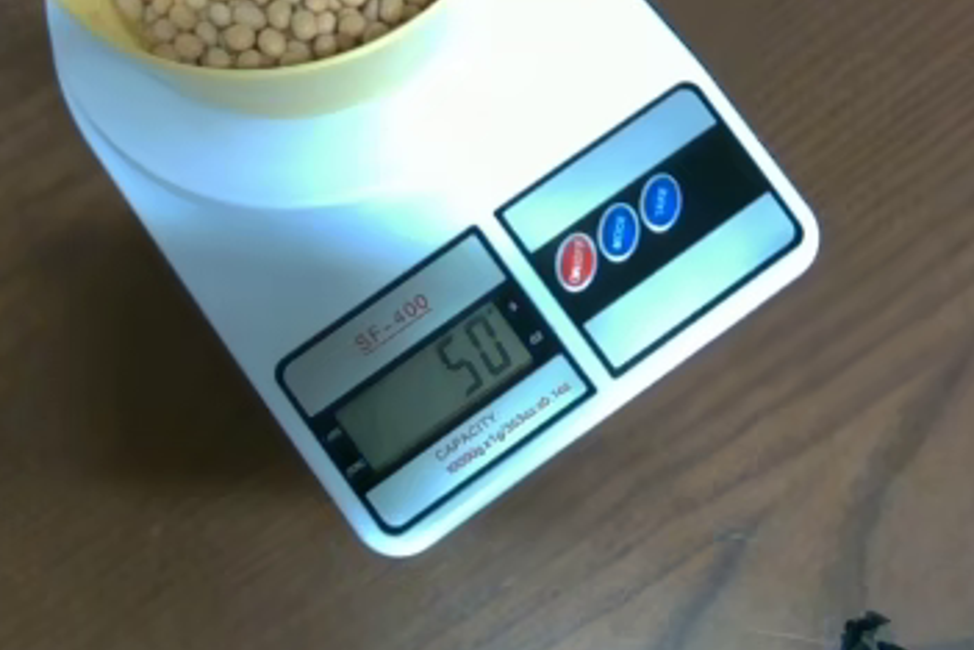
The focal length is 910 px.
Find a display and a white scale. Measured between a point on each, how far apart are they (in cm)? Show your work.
Display: at (467, 362), depth: about 24.1 cm
White scale: at (462, 251), depth: about 24.2 cm
Offset in the image plane: about 3.0 cm
Depth offset = 24.2 - 24.1 = 0.1 cm
Total distance = sqrt(offset in the image plane^2 + depth offset^2) = sqrt(3.0^2 + 0.1^2) = 3.0 cm
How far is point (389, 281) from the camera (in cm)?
24.2
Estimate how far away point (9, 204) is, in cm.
27.5
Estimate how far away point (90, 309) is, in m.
0.27
